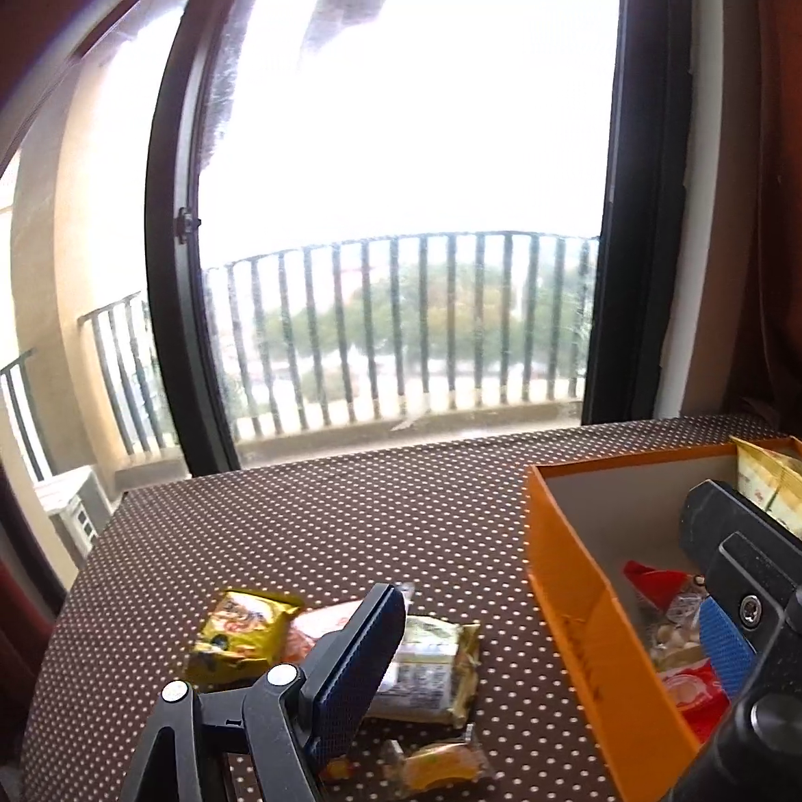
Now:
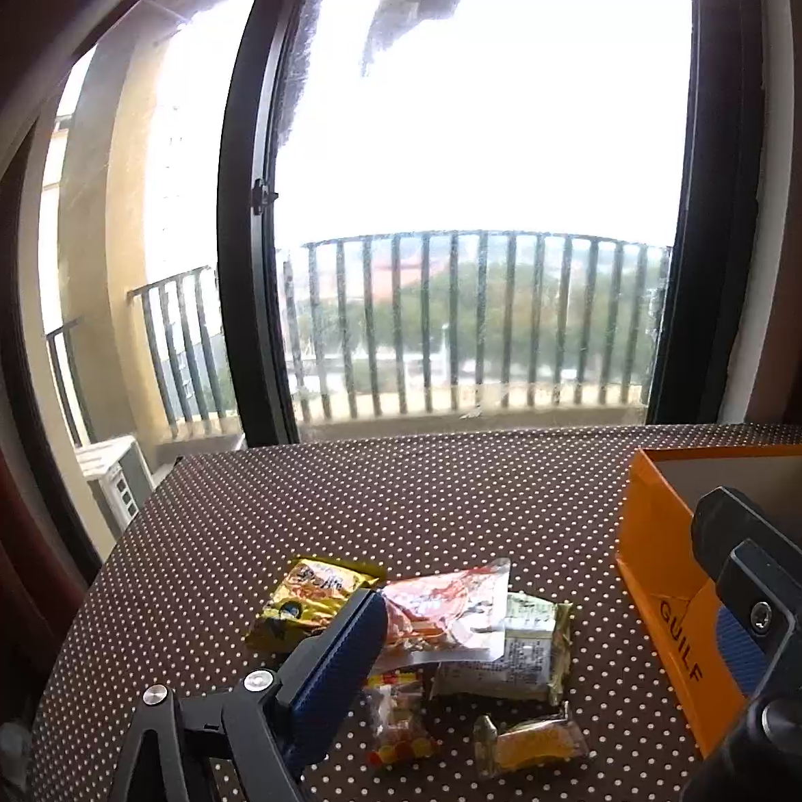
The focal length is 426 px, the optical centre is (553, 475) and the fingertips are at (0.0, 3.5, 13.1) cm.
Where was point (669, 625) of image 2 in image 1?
[573, 644]
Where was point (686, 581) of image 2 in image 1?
[581, 603]
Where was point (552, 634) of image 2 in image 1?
[454, 657]
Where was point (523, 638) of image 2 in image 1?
[425, 663]
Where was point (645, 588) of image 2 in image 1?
[553, 606]
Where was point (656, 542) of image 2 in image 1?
[552, 563]
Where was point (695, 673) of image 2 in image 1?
[597, 694]
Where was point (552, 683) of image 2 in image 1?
[453, 708]
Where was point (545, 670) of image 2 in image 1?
[446, 695]
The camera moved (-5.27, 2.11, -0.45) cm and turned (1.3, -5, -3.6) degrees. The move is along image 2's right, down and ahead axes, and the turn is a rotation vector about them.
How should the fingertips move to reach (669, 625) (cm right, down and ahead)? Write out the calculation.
Same point in image 1: (573, 644)
Lens distortion: too large to triangulate
Depth by eye ≈ 28.4 cm
Right of the camera ≈ 8.3 cm
Down from the camera ≈ 10.7 cm
From the fingertips = (right, down, depth) - fingertips = (8.3, 10.7, 28.4) - (0.0, 3.5, 13.1) = (8.3, 7.2, 15.3) cm
Would closing now pinch that exact spot? no
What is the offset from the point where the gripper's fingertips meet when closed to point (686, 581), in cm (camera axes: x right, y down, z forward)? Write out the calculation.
Same point in image 1: (581, 603)
Lens distortion: too large to triangulate
Depth by eye ≈ 26.0 cm
Right of the camera ≈ 8.6 cm
Down from the camera ≈ 6.9 cm
From the fingertips = (right, down, depth) - fingertips = (8.6, 6.9, 26.0) - (0.0, 3.5, 13.1) = (8.6, 3.4, 12.9) cm
Would closing now pinch that exact spot? no
